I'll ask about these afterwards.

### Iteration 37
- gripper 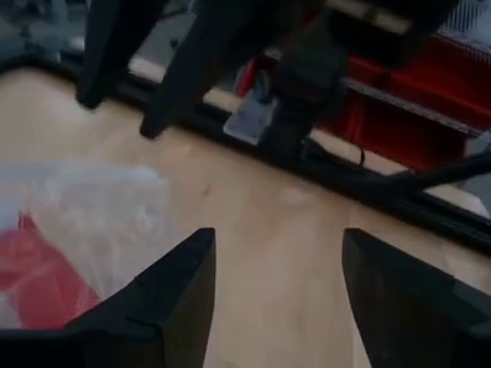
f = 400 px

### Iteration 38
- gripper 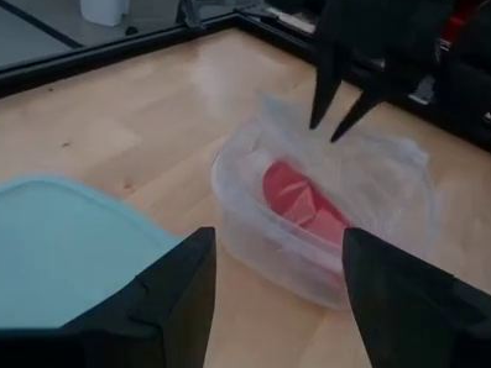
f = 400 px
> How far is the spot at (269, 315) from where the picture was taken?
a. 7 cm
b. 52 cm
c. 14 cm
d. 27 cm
d. 27 cm
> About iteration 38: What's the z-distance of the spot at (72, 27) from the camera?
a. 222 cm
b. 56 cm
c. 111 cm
a. 222 cm
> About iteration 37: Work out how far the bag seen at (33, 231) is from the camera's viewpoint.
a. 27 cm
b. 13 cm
a. 27 cm
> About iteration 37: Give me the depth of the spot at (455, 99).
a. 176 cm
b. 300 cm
a. 176 cm
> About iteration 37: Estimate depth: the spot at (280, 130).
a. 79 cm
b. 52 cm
b. 52 cm
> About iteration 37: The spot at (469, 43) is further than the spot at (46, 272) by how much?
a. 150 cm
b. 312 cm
a. 150 cm
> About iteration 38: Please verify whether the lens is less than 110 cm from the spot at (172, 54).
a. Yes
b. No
a. Yes
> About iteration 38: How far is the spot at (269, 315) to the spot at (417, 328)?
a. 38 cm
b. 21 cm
b. 21 cm
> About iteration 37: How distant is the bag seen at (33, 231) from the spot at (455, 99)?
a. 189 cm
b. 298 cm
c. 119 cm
a. 189 cm
